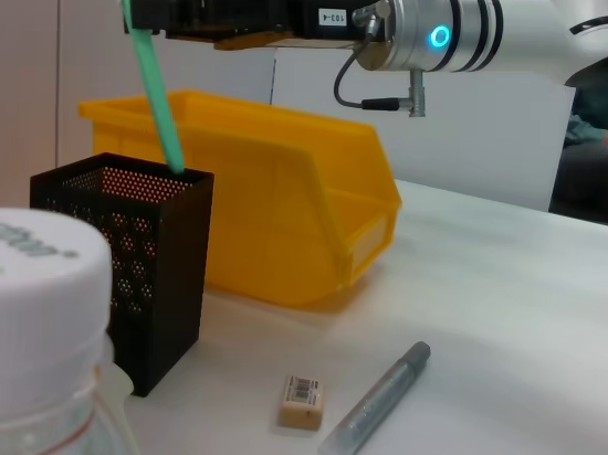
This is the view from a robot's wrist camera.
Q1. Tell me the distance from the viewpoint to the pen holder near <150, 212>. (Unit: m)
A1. approx. 0.335 metres

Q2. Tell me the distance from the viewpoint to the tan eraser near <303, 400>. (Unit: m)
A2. approx. 0.359 metres

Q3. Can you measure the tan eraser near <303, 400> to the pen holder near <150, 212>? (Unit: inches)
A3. approx. 5.0 inches

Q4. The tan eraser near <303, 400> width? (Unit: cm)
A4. approx. 2.0 centimetres

